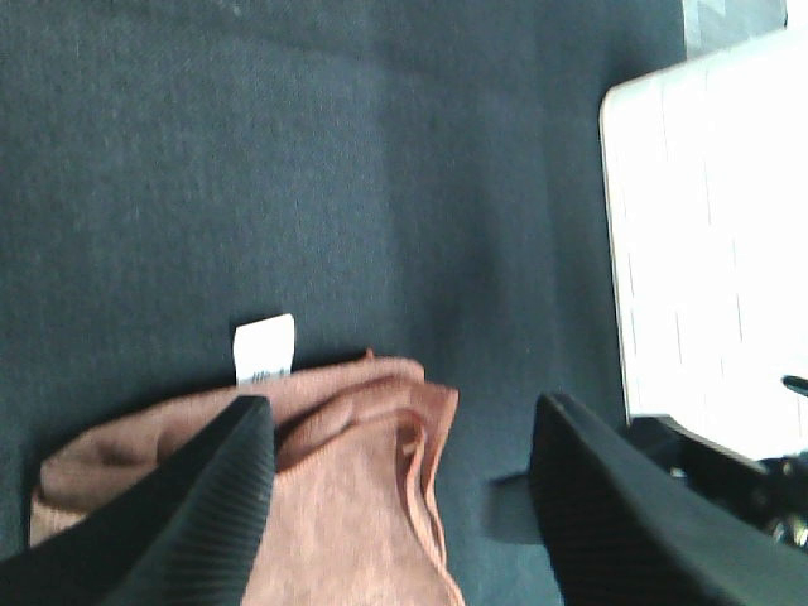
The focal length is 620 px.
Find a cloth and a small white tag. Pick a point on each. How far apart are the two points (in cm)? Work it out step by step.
Cloth: pixel (355, 529), depth: about 28.8 cm
Small white tag: pixel (261, 344), depth: about 25.4 cm
Offset across the image: about 9.6 cm
Depth offset = 28.8 - 25.4 = 3.4 cm
Distance = sqrt(offset across the image^2 + depth offset^2) = sqrt(9.6^2 + 3.4^2) = 10.2 cm
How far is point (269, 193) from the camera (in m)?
0.263
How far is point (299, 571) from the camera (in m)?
0.264
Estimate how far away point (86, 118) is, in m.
0.211
